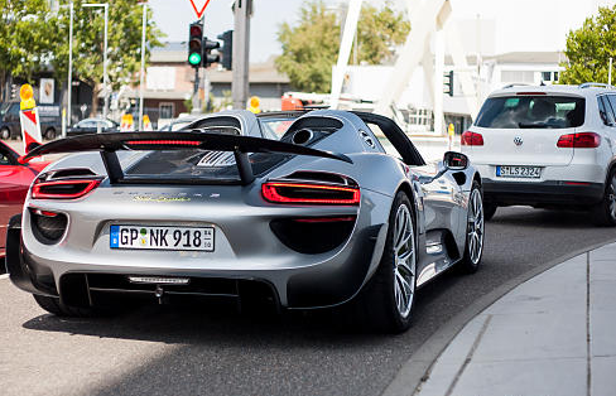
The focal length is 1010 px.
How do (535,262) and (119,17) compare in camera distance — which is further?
(119,17)

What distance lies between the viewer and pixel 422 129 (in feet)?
206

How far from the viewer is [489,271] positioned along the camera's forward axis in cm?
818

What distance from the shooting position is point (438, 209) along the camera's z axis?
22.4 feet

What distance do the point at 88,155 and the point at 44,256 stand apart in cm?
67

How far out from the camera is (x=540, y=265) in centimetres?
845

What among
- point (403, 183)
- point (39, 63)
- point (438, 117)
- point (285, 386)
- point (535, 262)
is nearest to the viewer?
point (285, 386)

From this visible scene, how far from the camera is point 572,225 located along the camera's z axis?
12463 mm

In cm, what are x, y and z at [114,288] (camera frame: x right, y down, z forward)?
(-97, 45, 509)

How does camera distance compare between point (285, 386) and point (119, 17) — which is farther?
point (119, 17)

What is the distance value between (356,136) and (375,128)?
0.98 meters

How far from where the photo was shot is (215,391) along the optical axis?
4.39 metres

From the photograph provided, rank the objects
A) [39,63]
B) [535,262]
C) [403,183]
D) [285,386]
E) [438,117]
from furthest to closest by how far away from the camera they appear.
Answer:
[39,63], [438,117], [535,262], [403,183], [285,386]

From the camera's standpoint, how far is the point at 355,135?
575 cm

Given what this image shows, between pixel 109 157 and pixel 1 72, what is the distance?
62.1 metres

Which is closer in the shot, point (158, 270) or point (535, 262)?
point (158, 270)

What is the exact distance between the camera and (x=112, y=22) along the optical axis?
66833 mm

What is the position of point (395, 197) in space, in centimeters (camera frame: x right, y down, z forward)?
(47, 0, 549)

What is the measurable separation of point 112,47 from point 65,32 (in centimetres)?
325

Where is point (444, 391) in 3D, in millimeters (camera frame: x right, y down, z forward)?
(574, 812, 4270)

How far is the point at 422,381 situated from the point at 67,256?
74.9 inches

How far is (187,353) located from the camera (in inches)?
201

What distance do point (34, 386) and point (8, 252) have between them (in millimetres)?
1283
